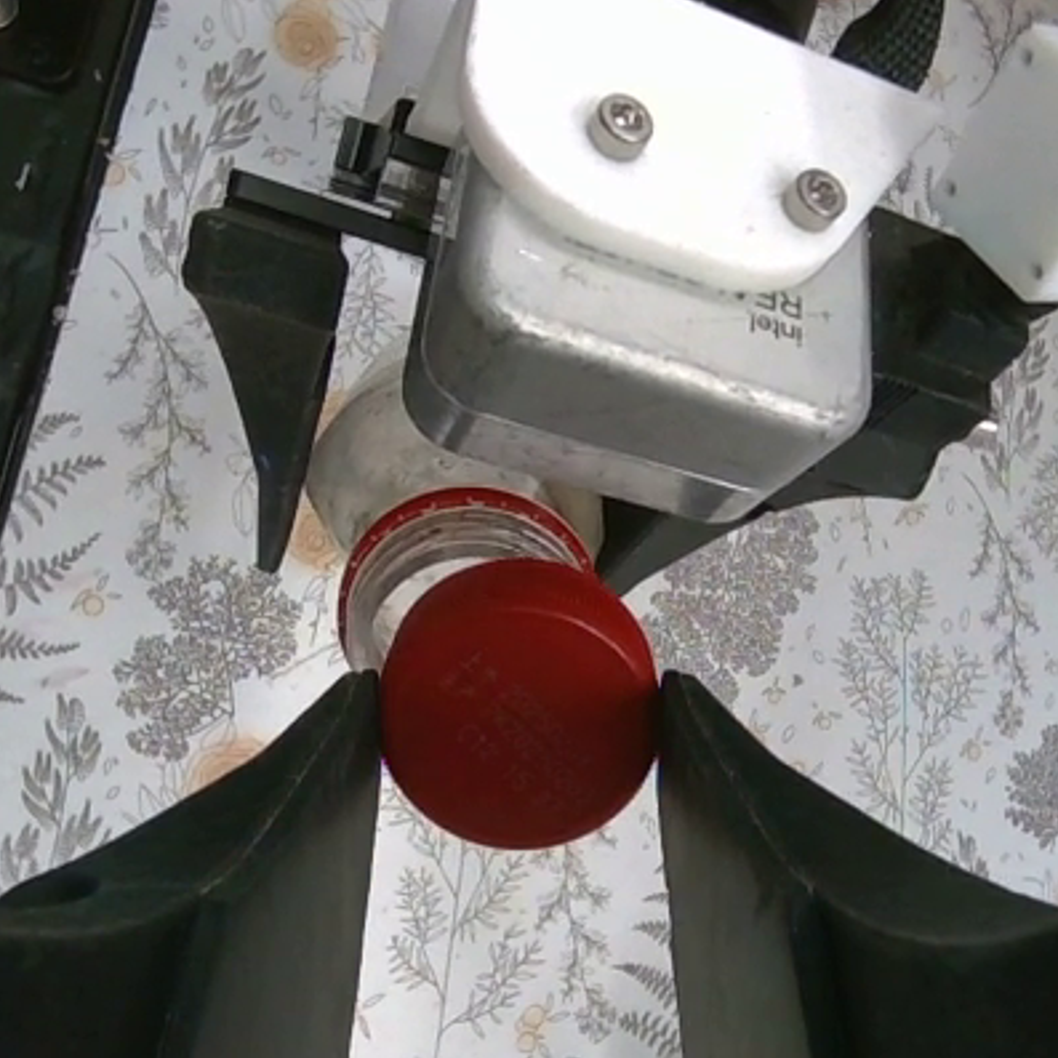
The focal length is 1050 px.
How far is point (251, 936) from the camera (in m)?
0.079
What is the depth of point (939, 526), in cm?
51.0
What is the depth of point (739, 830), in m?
0.092
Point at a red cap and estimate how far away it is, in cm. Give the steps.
Position in the image: (521, 670)
Edges: (519, 560), (519, 848)
Size in the image = 848 − 560 = 288 px
Physical size ≈ 4.1 cm
Depth = focal length × physical size ÷ size in the image = 1050 × 4.1 ÷ 288 = 14.9 cm
